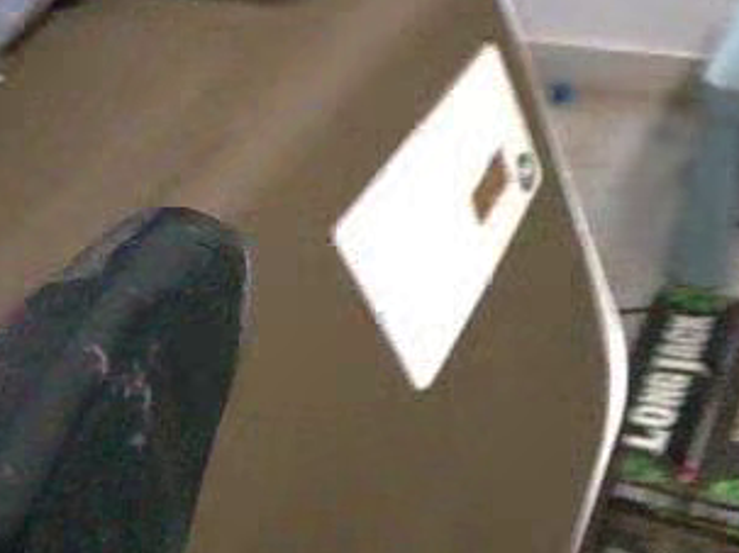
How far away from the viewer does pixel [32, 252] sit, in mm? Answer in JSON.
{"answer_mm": 224}
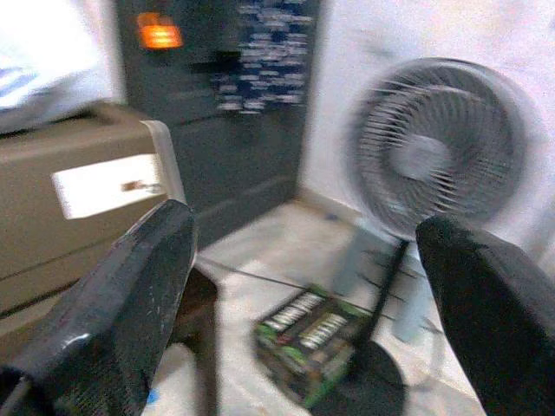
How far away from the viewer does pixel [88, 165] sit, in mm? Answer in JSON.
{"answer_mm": 362}
